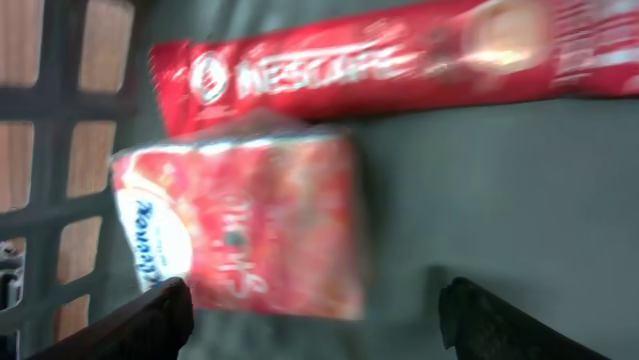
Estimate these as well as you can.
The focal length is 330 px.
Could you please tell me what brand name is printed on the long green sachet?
The long sachet is red; it says Nescafe.
Camera distance of the red tissue pack at pixel column 250, row 220? Use centimetres. Number only.
9.0
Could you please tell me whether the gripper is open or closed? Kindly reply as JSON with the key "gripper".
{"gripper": "open"}
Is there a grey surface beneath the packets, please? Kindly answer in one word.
Yes
